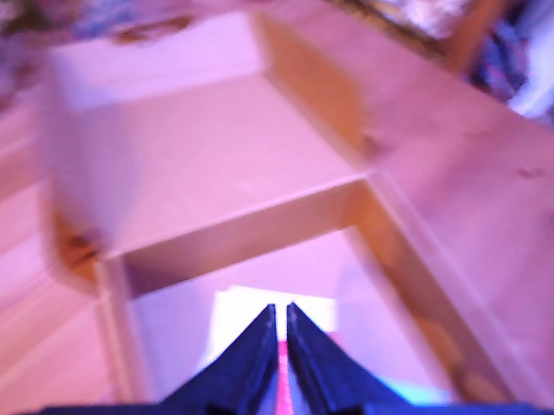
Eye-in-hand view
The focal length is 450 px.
> Camera distance of the spot at (543, 250)? Report lengths in cm. No need to be exact.
around 37 cm
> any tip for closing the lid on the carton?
Move the gripper clear, fold gently.
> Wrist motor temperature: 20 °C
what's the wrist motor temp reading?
The wrist motor is at 20 °C.
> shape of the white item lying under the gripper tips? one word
Rectangular
> what is distance of the spot at (307, 3) to the camera
Report lengths in cm. No need to be exact.
around 57 cm
> Check: the box at (241, 225) nearer than 20 cm to camera?
no
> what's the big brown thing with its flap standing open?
It's an open cardboard box.
